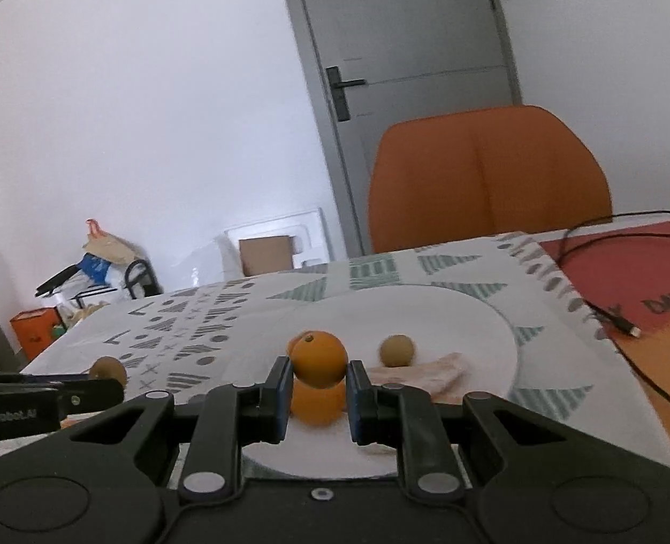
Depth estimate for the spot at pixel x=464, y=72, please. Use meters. 1.46 m.
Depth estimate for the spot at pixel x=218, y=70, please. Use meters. 1.53 m.
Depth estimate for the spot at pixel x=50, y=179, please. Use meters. 1.77 m.
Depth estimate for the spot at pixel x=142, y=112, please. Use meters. 1.62 m.
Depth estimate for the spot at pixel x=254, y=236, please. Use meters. 1.79 m.
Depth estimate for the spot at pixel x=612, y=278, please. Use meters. 0.34 m.
